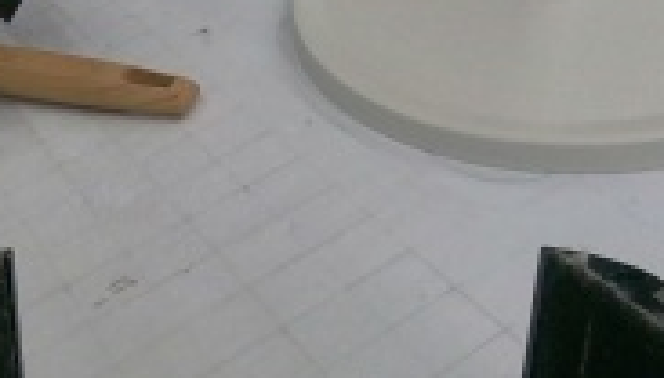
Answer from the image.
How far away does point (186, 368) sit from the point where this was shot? The camera is 22 cm from point (186, 368).
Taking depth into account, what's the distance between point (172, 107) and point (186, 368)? roughly 12 cm
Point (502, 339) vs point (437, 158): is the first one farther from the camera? no
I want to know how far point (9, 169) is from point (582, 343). 25 cm or so.
